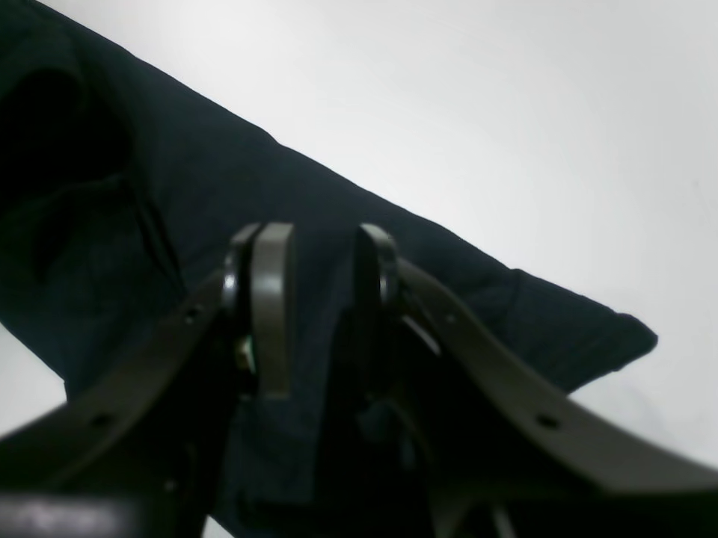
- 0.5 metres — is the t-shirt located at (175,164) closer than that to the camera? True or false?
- true
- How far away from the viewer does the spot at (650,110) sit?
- 0.216 metres
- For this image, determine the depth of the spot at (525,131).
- 0.222 metres
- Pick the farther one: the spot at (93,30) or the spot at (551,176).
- the spot at (93,30)
